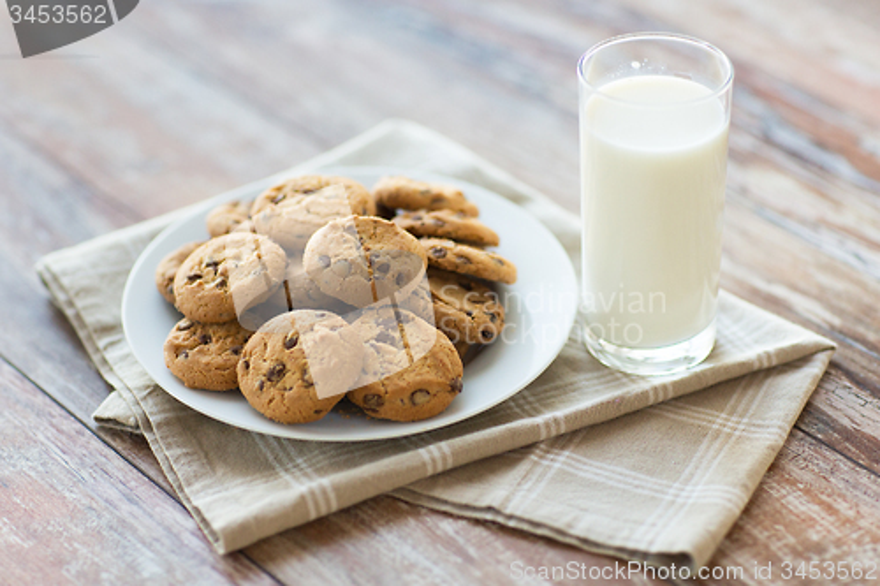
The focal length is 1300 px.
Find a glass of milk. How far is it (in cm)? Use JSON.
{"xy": [652, 199], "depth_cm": 54.2}
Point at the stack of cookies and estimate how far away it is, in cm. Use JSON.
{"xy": [337, 300], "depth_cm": 55.6}
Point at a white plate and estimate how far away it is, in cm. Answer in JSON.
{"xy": [484, 375], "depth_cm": 56.3}
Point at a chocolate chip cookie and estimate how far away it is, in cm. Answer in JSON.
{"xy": [300, 365], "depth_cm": 53.2}
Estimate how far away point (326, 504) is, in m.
0.527
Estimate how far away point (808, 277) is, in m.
0.649
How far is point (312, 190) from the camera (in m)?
0.606
